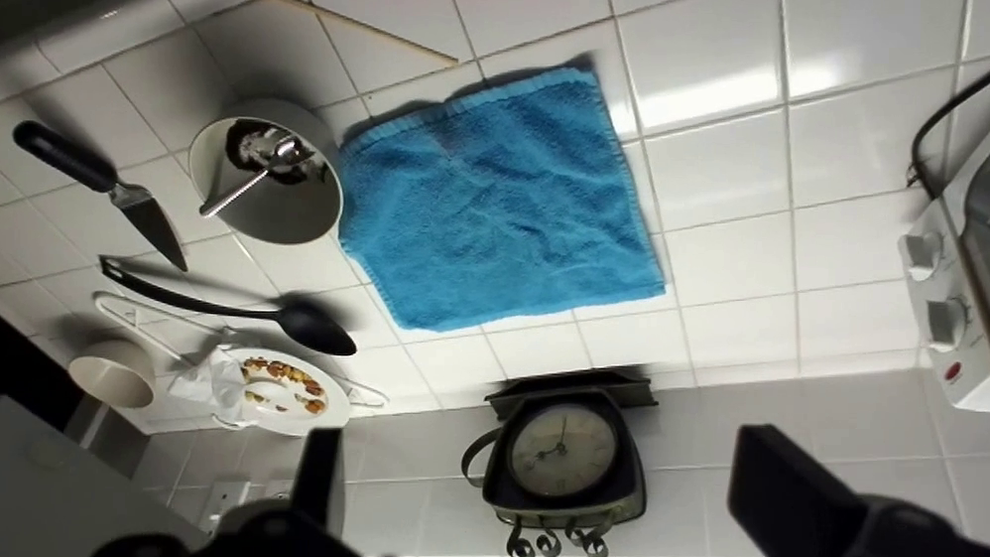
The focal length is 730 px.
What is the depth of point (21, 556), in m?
0.197
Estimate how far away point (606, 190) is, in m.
0.678
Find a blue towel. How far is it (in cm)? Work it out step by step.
Position in the image: (491, 226)
Opposite edges: (353, 258), (630, 174)
Size in pixels = √((630 − 353)² + (258 − 174)²) = 289 px
Physical size ≈ 30.2 cm
Depth = focal length × physical size ÷ size in pixels = 730 × 30.2 ÷ 289 = 76.3 cm
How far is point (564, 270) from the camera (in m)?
0.767
